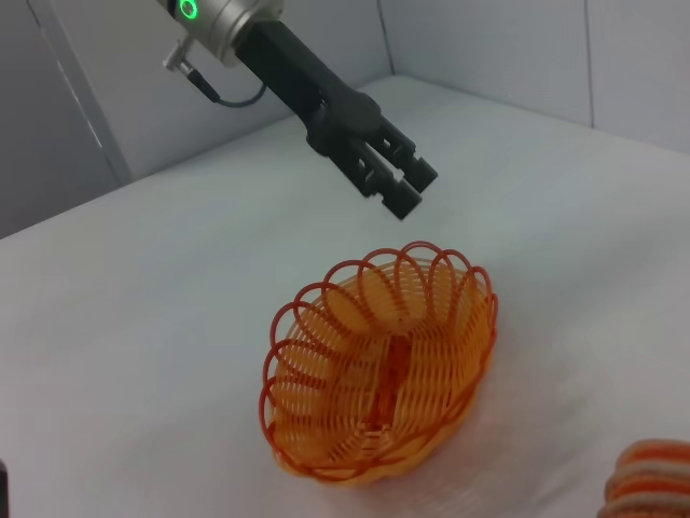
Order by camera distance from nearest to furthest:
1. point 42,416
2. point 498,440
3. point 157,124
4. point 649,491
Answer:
point 649,491, point 498,440, point 42,416, point 157,124

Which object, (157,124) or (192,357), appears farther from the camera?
(157,124)

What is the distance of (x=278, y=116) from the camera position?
0.911 meters

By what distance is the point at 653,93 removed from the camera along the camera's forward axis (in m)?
0.540

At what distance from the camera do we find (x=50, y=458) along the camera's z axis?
1.404 feet

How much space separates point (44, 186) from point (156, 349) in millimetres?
589

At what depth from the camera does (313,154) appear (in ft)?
2.526

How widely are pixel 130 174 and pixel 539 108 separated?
0.515 meters

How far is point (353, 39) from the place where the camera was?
0.914 m

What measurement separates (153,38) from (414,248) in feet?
1.584

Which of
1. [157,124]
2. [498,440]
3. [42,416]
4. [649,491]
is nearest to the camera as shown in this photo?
[649,491]

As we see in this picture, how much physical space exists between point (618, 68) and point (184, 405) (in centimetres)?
44.6

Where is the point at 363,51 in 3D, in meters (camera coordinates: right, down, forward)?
(0.017, -0.296, 0.927)

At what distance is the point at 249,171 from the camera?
782mm

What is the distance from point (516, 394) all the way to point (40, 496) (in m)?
0.291

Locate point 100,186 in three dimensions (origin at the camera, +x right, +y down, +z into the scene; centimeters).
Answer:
(-38.5, -11.4, 100.8)

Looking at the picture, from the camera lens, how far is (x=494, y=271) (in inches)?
18.52

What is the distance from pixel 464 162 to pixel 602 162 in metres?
0.129

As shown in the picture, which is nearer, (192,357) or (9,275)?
(192,357)

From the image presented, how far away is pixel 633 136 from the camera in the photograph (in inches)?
22.86

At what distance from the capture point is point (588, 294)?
1.384ft

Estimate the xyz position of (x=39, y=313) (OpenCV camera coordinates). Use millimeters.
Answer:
(-288, 49, 608)

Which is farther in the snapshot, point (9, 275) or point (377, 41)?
point (377, 41)
